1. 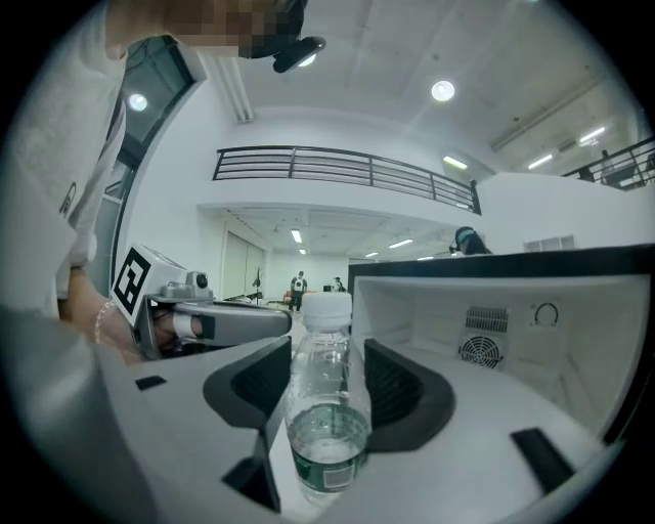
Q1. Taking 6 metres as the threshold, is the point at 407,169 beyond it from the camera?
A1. No.

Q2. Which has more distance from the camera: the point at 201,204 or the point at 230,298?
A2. The point at 230,298.

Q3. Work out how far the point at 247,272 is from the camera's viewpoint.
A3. Roughly 5.00 metres.

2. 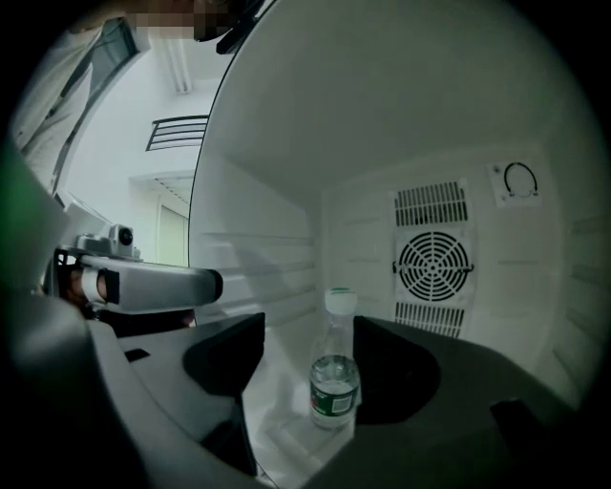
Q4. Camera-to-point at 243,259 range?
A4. Roughly 0.17 metres.

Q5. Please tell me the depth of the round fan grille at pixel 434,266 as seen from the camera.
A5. Roughly 0.13 metres.

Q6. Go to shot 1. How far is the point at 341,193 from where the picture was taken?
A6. Roughly 2.51 metres.

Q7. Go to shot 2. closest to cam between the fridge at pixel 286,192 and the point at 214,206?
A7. The point at 214,206.

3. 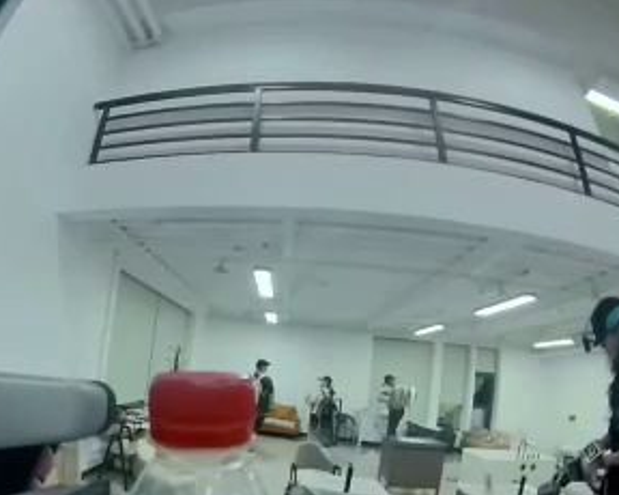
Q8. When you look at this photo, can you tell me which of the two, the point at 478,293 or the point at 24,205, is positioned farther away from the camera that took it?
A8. The point at 478,293.

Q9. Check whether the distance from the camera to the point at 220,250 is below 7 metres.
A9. Yes.

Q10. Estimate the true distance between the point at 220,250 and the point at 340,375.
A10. Roughly 3.70 metres.

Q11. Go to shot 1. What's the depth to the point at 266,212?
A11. Roughly 3.33 metres.

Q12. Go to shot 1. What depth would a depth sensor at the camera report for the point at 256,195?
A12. Roughly 2.34 metres.

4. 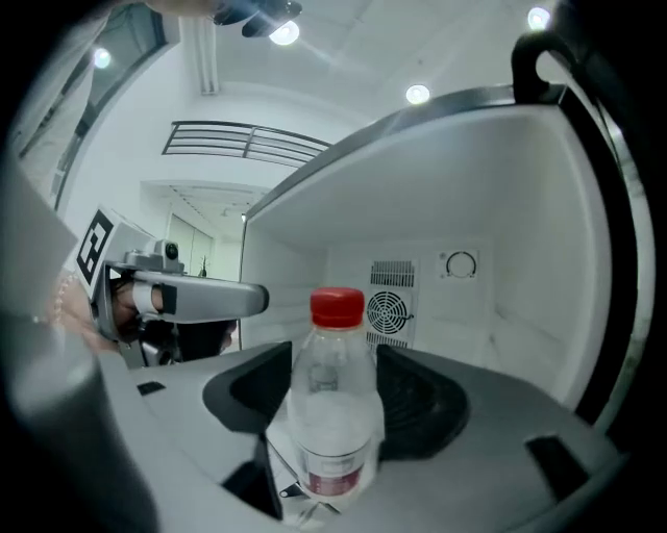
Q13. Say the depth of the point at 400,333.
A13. Roughly 0.26 metres.

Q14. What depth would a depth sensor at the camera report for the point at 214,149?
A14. Roughly 1.90 metres.

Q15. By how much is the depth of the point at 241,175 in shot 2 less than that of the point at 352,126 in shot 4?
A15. 3.05 metres.

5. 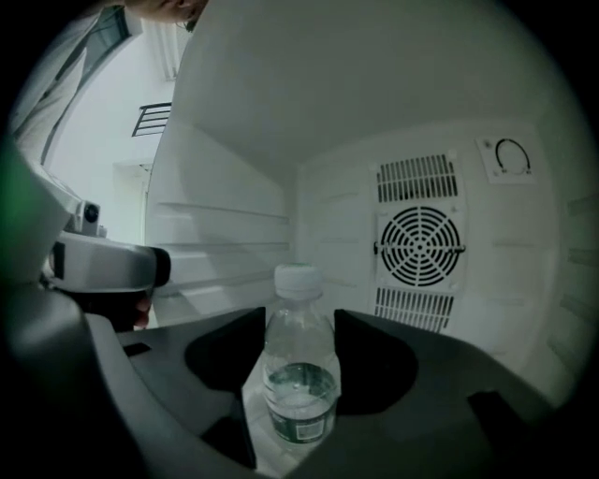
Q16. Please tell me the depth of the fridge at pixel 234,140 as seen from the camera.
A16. Roughly 0.14 metres.

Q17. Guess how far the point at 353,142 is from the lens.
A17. Roughly 0.16 metres.

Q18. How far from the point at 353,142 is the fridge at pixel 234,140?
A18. Roughly 0.15 metres.

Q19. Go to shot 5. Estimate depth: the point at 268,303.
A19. Roughly 0.20 metres.

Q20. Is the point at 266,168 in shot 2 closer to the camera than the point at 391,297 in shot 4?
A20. Yes.

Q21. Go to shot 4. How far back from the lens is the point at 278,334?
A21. Roughly 0.31 metres.

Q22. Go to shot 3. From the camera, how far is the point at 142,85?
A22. Roughly 3.19 metres.

